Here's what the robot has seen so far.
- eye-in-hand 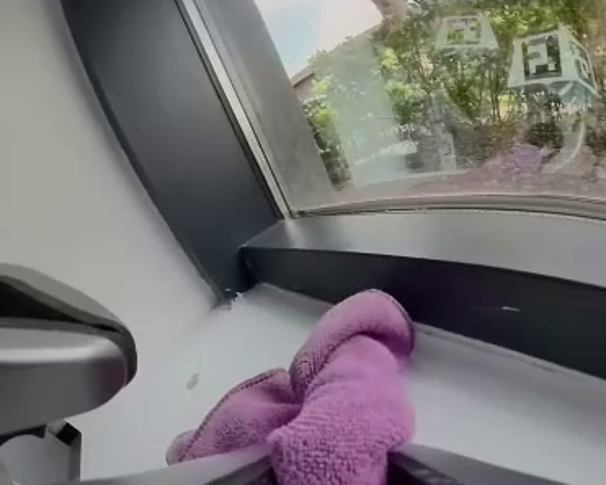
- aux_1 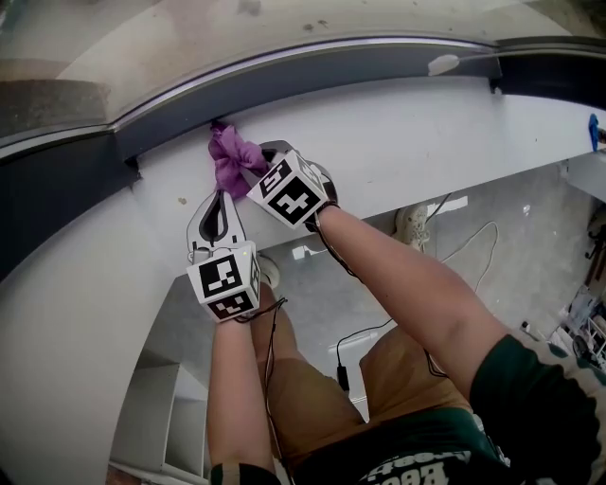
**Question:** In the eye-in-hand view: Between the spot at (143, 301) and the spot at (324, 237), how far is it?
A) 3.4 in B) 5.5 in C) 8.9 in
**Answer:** C) 8.9 in

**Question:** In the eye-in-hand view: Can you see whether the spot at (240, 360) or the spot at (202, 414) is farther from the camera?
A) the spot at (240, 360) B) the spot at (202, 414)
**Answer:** A) the spot at (240, 360)

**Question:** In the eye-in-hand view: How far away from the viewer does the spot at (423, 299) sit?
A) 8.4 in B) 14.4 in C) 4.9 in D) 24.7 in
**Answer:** C) 4.9 in

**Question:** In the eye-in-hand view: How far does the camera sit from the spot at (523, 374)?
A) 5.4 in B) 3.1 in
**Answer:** B) 3.1 in

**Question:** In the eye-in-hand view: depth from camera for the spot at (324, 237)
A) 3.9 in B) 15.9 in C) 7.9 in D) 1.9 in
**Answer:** C) 7.9 in

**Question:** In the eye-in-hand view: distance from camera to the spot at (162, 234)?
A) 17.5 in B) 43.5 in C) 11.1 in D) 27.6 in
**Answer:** C) 11.1 in

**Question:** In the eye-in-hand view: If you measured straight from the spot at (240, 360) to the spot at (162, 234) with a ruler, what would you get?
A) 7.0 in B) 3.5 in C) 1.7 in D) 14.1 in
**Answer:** A) 7.0 in

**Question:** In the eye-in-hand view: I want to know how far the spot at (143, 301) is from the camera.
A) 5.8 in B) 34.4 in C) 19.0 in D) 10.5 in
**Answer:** D) 10.5 in

